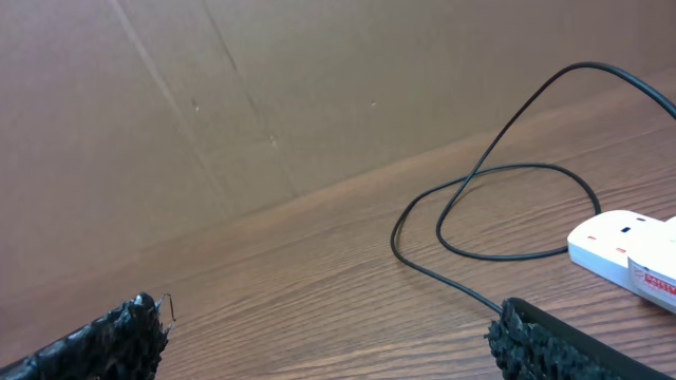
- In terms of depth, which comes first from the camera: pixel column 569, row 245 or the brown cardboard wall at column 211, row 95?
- pixel column 569, row 245
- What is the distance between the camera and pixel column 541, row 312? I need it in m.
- ~0.080 meters
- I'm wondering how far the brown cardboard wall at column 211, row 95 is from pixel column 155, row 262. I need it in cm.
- ~33.7 centimeters
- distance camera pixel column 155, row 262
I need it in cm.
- ~65.7 centimeters
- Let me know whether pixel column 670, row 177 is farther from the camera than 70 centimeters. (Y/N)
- N
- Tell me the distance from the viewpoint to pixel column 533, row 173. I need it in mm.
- ~430 millimeters
